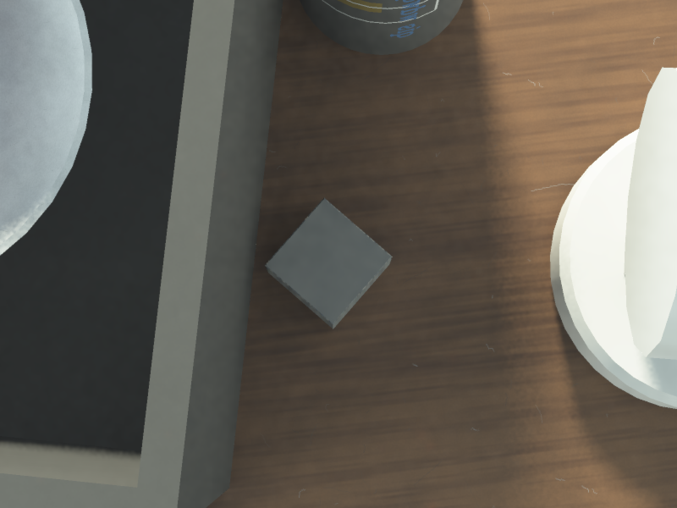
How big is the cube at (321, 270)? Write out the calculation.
Physical size ≈ 4.0 cm
Edge pixels: (297, 298), (359, 228)
Size in pixels = sqrt((359 - 297)^2 + (298 - 228)^2) = 94 px
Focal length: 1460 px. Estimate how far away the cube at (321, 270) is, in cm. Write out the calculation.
Distance = focal length * physical size / size in pixels = 1460 * 4.0 / 94 = 62.1 cm
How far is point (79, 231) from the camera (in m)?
0.658
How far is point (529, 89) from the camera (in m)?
0.668
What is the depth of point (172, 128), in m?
0.663
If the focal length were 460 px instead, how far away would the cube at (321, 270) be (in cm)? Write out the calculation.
Distance = focal length * physical size / size in pixels = 460 * 4.0 / 94 = 19.6 cm
